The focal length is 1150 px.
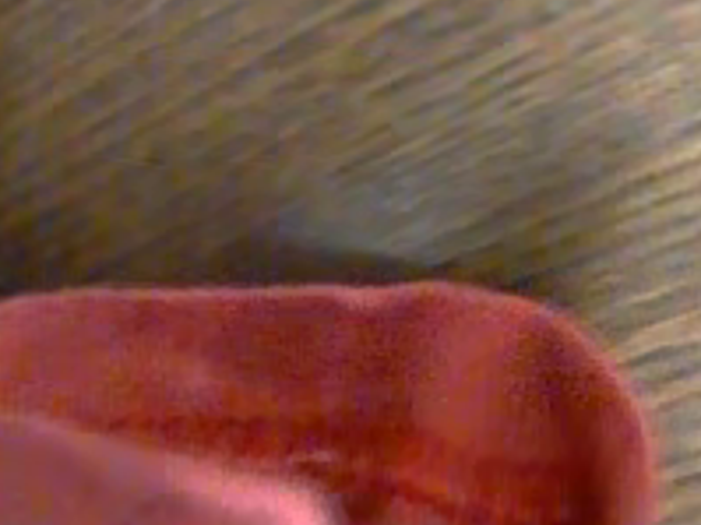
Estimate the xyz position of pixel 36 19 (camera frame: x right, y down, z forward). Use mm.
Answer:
(-28, -21, 99)

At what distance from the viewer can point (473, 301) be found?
88 millimetres

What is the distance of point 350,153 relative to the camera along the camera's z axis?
0.093m

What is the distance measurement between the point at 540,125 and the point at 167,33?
3.2 cm

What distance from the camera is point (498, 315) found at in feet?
0.287

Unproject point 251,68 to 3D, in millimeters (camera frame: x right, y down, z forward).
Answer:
(-8, -16, 93)

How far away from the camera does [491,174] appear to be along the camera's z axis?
9.0 cm

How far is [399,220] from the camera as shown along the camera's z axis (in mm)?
94

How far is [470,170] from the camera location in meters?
0.090

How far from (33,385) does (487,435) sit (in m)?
0.039

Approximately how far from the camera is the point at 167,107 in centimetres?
9.7

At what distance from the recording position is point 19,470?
94mm

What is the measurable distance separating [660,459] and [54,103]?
2.35 inches

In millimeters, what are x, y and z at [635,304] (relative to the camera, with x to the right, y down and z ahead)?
(22, 3, 90)

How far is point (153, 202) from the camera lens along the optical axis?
0.101 meters

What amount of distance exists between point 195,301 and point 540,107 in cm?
3.2

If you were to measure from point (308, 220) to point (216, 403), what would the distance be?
1.7 centimetres
